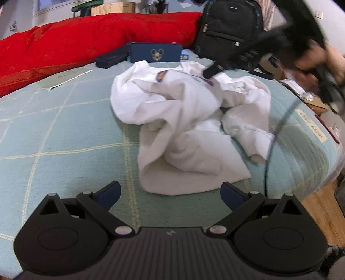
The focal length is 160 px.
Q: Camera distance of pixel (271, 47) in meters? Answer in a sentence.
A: The estimated depth of pixel (271, 47) from the camera is 0.122 meters.
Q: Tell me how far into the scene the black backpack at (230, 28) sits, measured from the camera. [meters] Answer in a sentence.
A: Relative to the camera, the black backpack at (230, 28) sits at a depth of 0.557 meters.
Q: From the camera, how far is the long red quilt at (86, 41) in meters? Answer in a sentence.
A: The camera is separated from the long red quilt at (86, 41) by 0.506 meters.
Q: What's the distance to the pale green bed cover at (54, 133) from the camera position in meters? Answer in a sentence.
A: The image puts the pale green bed cover at (54, 133) at a depth of 0.240 meters.
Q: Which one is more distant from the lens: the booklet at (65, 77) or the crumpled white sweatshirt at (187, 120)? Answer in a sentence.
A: Comparing the booklet at (65, 77) with the crumpled white sweatshirt at (187, 120), the object at greater depth is the booklet.
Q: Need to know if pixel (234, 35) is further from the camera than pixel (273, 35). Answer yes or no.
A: yes
